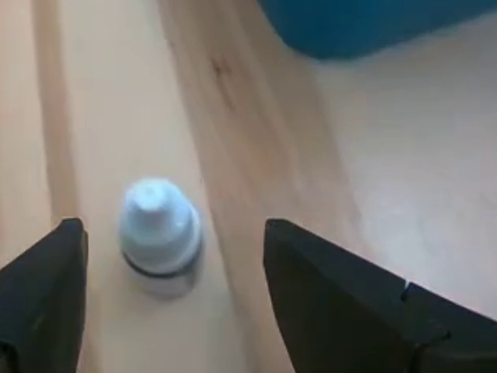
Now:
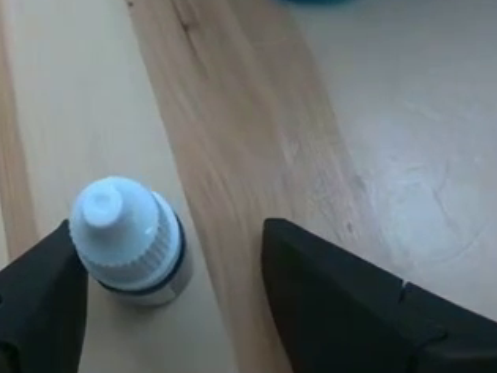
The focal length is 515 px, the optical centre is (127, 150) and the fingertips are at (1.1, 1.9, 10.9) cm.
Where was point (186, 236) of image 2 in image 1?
[204, 239]
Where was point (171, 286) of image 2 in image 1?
[186, 280]
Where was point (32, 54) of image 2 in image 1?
[85, 83]
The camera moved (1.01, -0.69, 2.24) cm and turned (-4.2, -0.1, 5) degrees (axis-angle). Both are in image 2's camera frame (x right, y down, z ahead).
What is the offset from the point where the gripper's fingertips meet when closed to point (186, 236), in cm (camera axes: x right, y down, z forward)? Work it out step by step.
Same point in image 1: (204, 239)
Lens distortion: small
Without the rotation = (204, 239) rotated by (4.2, 0.1, -5) degrees = (210, 194)
Shift in y = 194 − 236 = -42 px
Pixels from centre = 194 − 150 = 44 px
Depth = (focal length × move down − pixels from centre × move ahead) ÷ shift = (515 × (-0.69) − 44 × 2.24) ÷ (-42) = (-355.35 − 98.56) ÷ (-42) = -453.91 ÷ (-42) = 10.8 cm
Right of the camera = (x − centre x) × depth ÷ focal length = (186 − 127) × 10.8 ÷ 515 = 1.2 cm
Down from the camera = (y − centre y) × depth ÷ focal length = (236 − 150) × 10.8 ÷ 515 = 1.8 cm
Offset = (right, down, depth) − fingertips = (1.2, 1.8, 10.8) − (1.1, 1.9, 10.9) = (0.1, -0.1, -0.1) cm
Between the fingers? yes
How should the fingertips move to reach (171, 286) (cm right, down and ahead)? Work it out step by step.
Same point in image 1: (186, 280)
Lens distortion: small
Without the rotation = (186, 280) rotated by (4.2, 0.1, -5) degrees = (195, 235)
Shift in y = 235 − 286 = -51 px
Pixels from centre = 235 − 150 = 85 px
Depth = (focal length × move down − pixels from centre × move ahead) ÷ shift = (515 × (-0.69) − 85 × 2.24) ÷ (-51) = (-355.35 − 190.4) ÷ (-51) = -545.75 ÷ (-51) = 10.7 cm
Right of the camera = (x − centre x) × depth ÷ focal length = (171 − 127) × 10.7 ÷ 515 = 0.9 cm
Down from the camera = (y − centre y) × depth ÷ focal length = (286 − 150) × 10.7 ÷ 515 = 2.8 cm
Offset = (right, down, depth) − fingertips = (0.9, 2.8, 10.7) − (1.1, 1.9, 10.9) = (-0.2, 0.9, -0.2) cm
Between the fingers? yes
